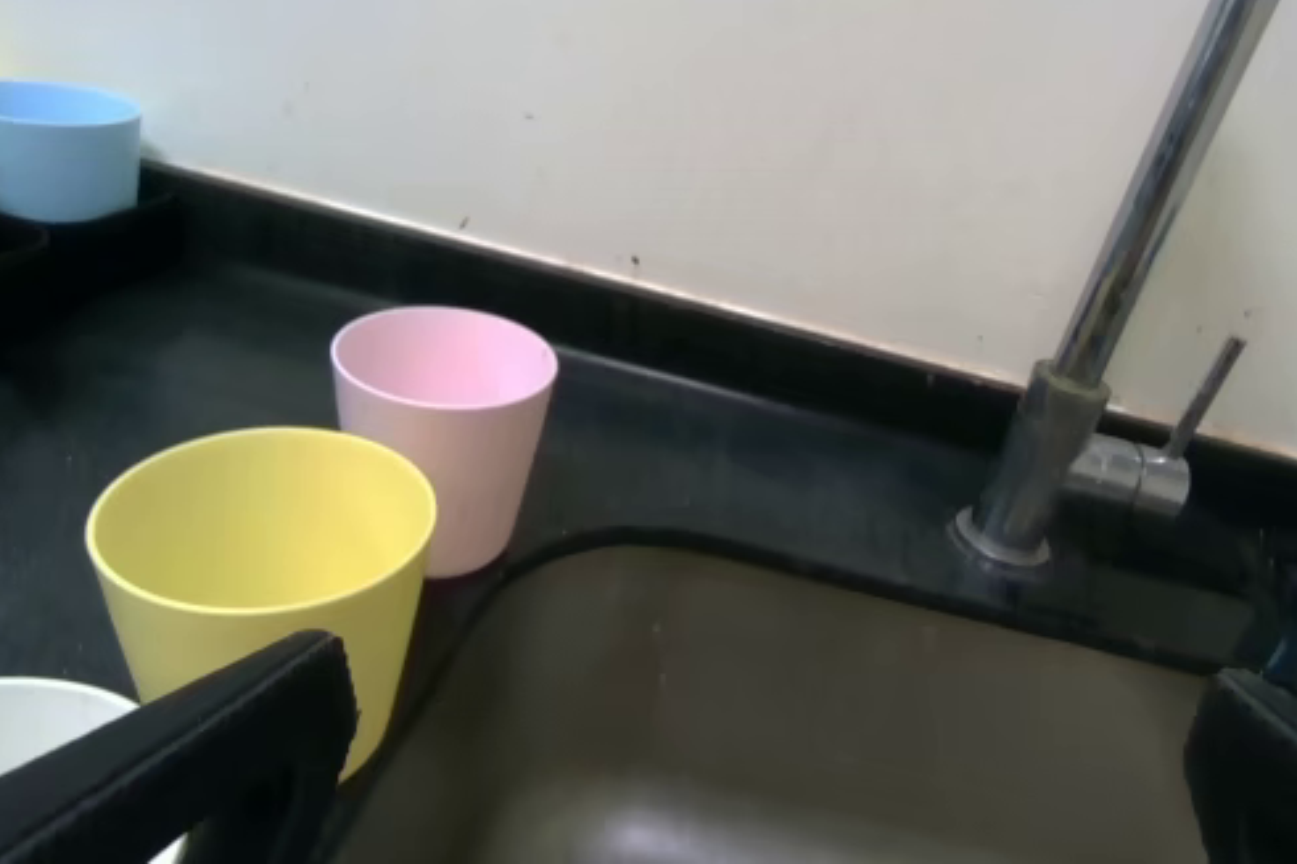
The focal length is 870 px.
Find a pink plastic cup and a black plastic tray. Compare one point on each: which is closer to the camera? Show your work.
Pink plastic cup: at (442, 371), depth: about 34.5 cm
Black plastic tray: at (38, 265), depth: about 39.0 cm
Comparison: 34.5 < 39.0
Closer to the camera: pink plastic cup
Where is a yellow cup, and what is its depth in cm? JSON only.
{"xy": [260, 529], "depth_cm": 26.4}
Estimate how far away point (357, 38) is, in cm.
44.7
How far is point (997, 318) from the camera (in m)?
0.480
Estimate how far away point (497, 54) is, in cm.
44.4
